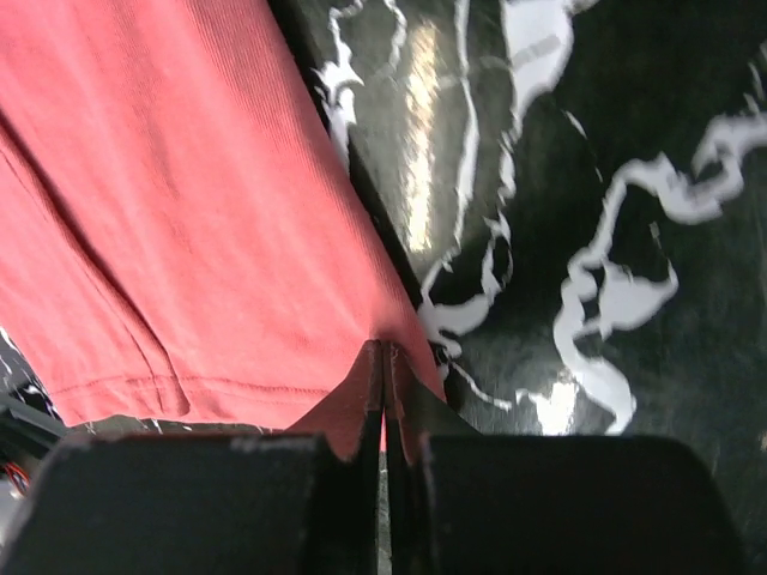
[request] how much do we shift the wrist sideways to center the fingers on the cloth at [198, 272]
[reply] Left: 0.067 m
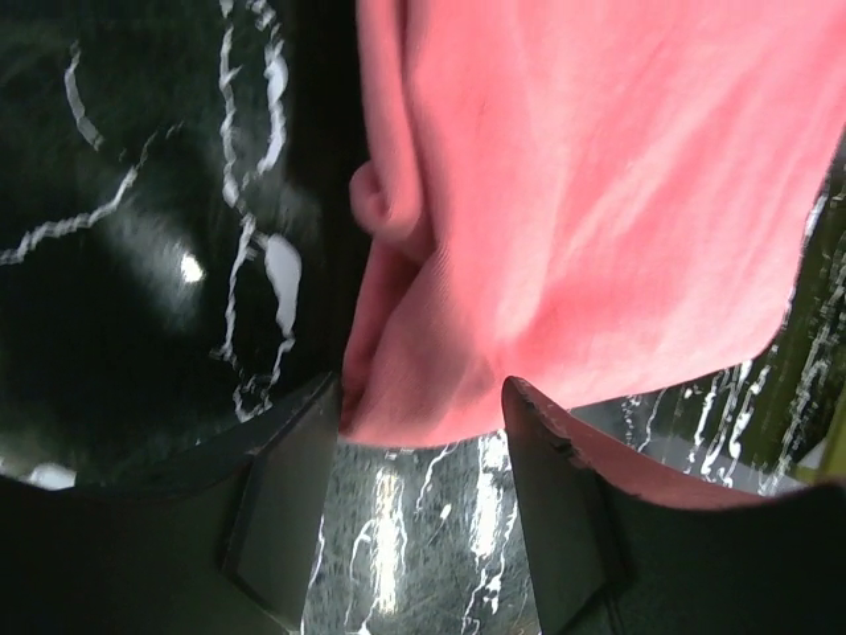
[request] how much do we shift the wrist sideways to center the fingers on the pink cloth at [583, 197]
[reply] Right: 0.052 m
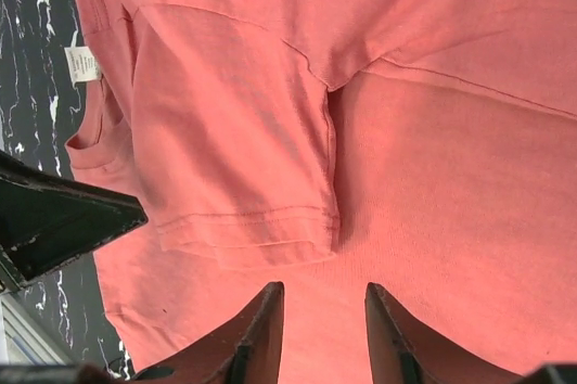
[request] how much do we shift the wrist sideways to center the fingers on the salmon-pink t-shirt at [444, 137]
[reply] Right: 0.057 m
